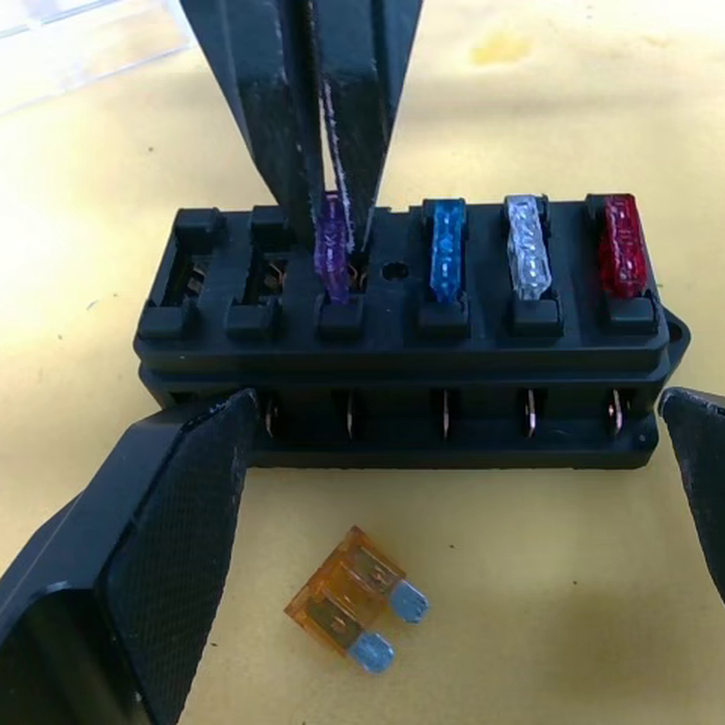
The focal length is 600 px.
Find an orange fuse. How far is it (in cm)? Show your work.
Location: (354, 603)
Edge pixels: (330, 644), (397, 565)
Size in pixels = √((397 - 330)² + (644 - 565)²) = 104 px
Real size ≈ 1.7 cm
Distance from the camera = focal length · real size / size in pixels = 600 · 1.7 / 104 = 9.8 cm
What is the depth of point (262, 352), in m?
0.097
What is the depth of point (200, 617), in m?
0.075
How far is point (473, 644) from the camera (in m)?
0.099
